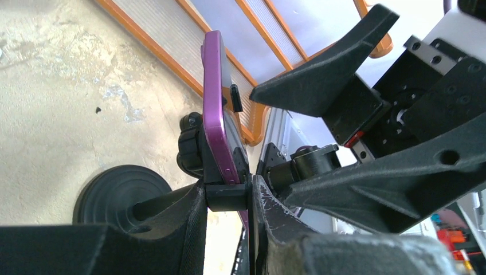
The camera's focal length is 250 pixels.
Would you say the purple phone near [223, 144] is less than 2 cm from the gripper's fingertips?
Nope.

